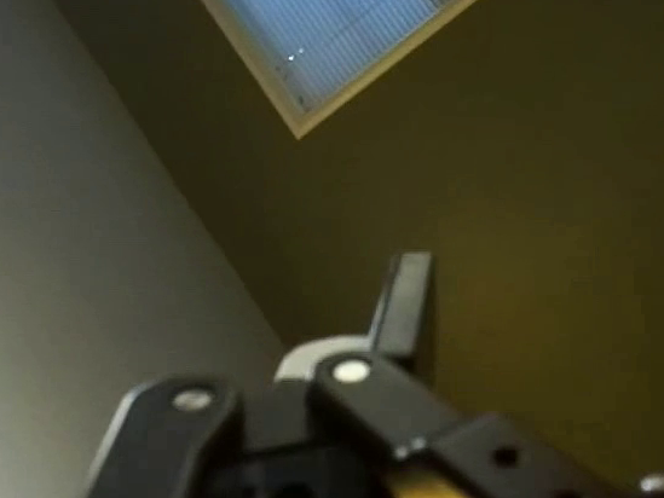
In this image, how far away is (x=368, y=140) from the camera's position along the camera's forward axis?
3.172m

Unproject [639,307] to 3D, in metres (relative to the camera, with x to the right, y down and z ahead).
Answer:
(1.001, 0.198, 2.804)

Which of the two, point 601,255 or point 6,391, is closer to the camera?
point 6,391

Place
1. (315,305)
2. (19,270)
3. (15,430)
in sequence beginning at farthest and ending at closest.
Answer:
(315,305) > (19,270) > (15,430)

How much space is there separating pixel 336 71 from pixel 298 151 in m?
0.327

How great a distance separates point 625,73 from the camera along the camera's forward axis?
108.97 inches

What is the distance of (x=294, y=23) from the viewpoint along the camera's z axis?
3335 mm

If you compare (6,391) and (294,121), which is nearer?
(6,391)

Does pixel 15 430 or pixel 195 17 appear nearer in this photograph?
pixel 15 430

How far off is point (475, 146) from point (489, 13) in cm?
46.0

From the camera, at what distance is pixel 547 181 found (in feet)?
9.521

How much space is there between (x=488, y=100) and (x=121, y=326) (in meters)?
1.358

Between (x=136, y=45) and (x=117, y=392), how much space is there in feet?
4.845

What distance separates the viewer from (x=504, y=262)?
298.0 centimetres

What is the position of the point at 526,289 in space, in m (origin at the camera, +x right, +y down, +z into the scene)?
(0.656, 0.140, 2.956)

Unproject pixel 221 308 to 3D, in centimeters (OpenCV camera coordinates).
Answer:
(-36.6, 20.3, 321.9)

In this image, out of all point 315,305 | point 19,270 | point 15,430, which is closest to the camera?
point 15,430

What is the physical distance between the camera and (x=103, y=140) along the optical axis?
3245 millimetres

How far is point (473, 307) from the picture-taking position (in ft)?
9.956

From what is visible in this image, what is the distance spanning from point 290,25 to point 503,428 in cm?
336.2

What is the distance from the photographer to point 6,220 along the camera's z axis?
264.9 centimetres

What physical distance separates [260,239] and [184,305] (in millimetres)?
417

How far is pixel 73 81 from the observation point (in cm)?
331.2
